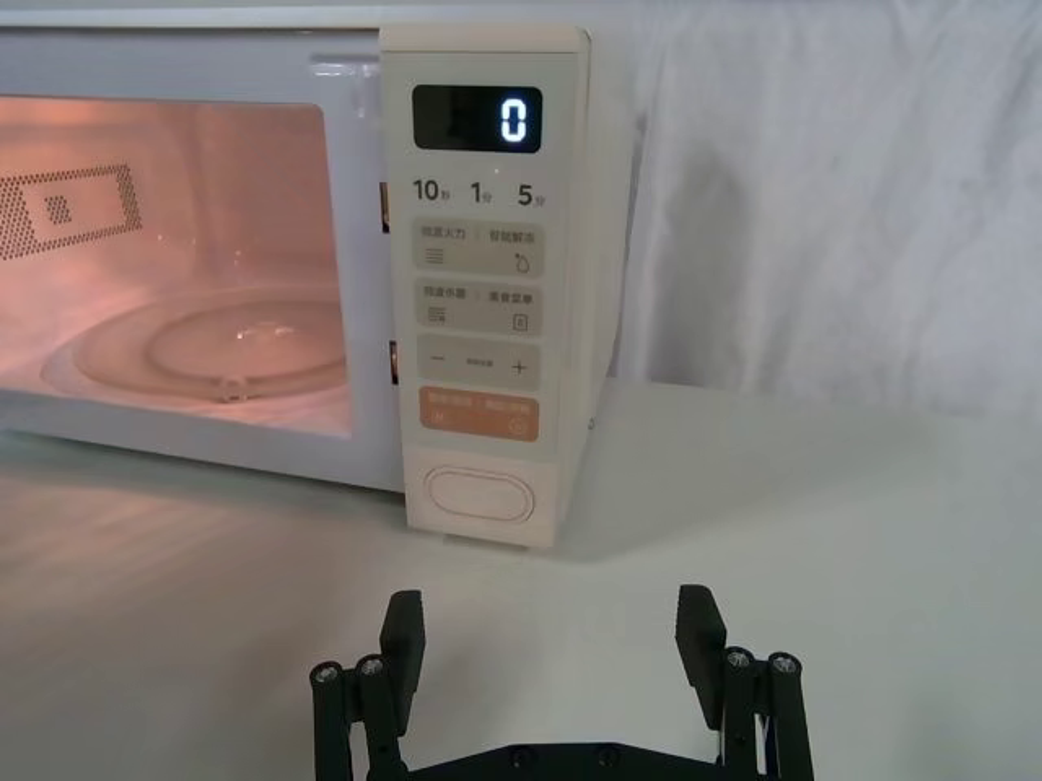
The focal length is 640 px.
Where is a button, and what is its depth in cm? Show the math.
Location: (474, 493)
Opposite edges: (423, 485), (532, 502)
Size in pixels = √((532 − 423)² + (502 − 485)²) = 110 px
True size ≈ 5.7 cm
Distance from the camera = focal length × true size / size in pixels = 640 × 5.7 / 110 = 33.2 cm
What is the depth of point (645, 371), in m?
0.649
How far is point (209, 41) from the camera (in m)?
0.259
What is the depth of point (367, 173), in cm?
26.9
